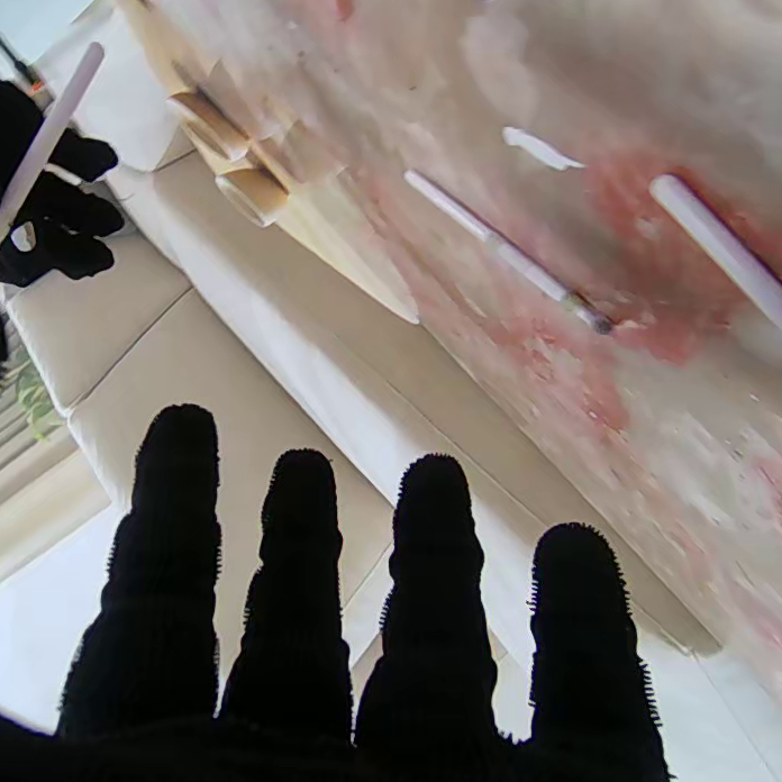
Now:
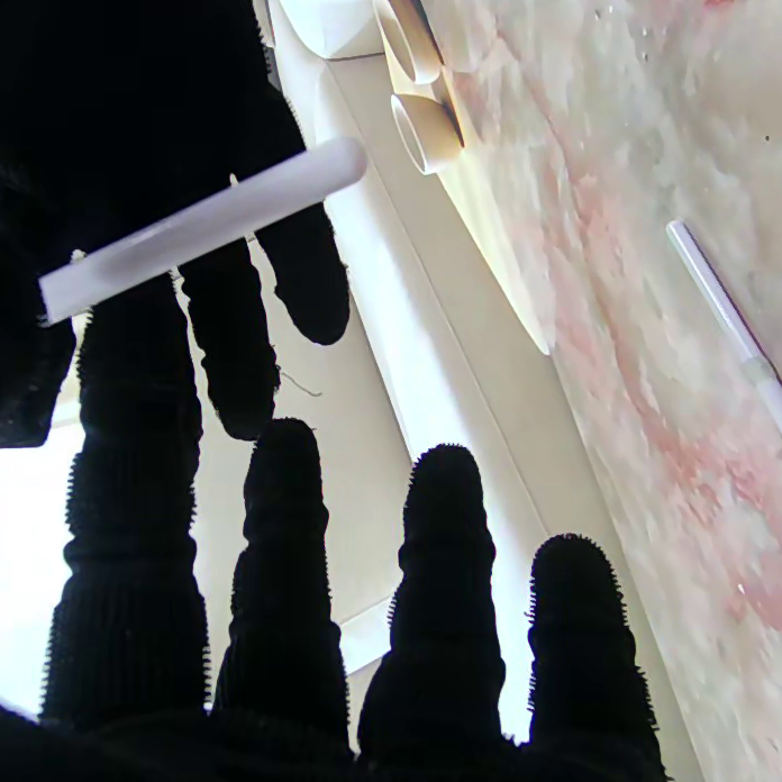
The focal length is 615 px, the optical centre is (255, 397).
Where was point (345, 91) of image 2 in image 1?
[175, 188]
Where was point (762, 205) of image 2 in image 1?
[435, 131]
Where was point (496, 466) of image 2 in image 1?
[411, 425]
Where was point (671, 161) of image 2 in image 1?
[385, 131]
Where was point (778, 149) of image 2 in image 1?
[419, 92]
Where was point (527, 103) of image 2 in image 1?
[304, 139]
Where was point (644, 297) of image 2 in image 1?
[429, 235]
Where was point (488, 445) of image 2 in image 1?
[402, 414]
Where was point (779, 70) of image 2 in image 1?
[391, 44]
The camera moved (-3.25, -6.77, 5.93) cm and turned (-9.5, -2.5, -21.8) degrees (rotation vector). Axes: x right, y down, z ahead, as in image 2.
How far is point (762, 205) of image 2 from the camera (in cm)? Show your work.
In image 1: (435, 131)
Lens distortion: small
With the camera's turn undone = (435, 131) rotated by (9.5, 2.5, 21.8) degrees = (595, 100)
Disparity in x = 595 - 762 = -167 px
Pixels from centre = 595 - 255 = 340 px
Depth = (focal length * move right - pixels from centre * move ahead) / disparity = (615 * (-3.25) - 340 * 5.93) / (-167) = (-1998.75 - 2016.2) / (-167) = -4014.95 / (-167) = 24.0 cm
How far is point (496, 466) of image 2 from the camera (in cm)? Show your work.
In image 1: (411, 425)
Lens distortion: small
With the camera's turn undone = (411, 425) rotated by (9.5, 2.5, 21.8) degrees = (436, 387)
Disparity in y = 387 - 466 = -79 px
Pixels from centre = 387 - 397 = -10 px
Depth = (focal length * move down - pixels from centre * move ahead) / disparity = (615 * (-6.77) - (-10) * 5.93) / (-79) = (-4163.55 - (-59.3)) / (-79) = -4104.25 / (-79) = 52.0 cm
